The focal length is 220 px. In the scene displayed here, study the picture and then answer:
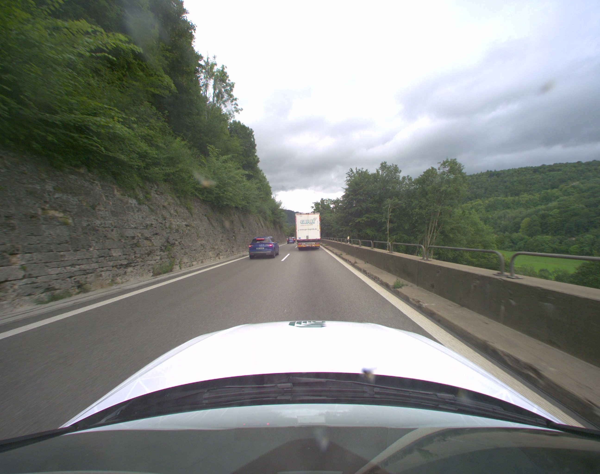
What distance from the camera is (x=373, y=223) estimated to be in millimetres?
63590

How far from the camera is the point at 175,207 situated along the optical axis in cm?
1238

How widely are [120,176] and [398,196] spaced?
184 feet

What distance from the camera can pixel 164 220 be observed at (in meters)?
11.1

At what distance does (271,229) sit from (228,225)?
25.5m

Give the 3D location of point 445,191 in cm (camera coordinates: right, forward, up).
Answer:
(2493, 3973, 762)

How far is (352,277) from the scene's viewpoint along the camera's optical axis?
26.3 ft

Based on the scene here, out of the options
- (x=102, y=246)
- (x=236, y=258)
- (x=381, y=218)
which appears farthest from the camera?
(x=381, y=218)

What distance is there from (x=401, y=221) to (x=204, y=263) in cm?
4784

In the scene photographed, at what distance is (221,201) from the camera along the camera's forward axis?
18.0 metres

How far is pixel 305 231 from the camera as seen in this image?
74.3ft

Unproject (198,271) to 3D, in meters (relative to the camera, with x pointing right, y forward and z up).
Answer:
(-4.98, 10.54, -1.65)

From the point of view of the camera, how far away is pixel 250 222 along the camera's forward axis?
29158 millimetres

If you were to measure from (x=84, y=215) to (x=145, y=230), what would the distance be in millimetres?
2551

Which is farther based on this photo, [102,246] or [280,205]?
[280,205]

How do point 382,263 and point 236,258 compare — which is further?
point 236,258

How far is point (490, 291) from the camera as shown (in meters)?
3.64

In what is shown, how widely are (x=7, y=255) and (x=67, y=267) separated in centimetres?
121

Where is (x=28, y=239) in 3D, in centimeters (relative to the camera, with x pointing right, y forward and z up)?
(-667, 543, -9)

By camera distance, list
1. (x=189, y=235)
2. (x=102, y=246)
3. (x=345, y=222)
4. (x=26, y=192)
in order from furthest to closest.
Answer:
(x=345, y=222) > (x=189, y=235) > (x=102, y=246) > (x=26, y=192)

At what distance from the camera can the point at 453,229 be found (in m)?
43.5

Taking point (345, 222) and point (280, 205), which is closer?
point (280, 205)

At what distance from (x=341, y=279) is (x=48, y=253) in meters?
8.24
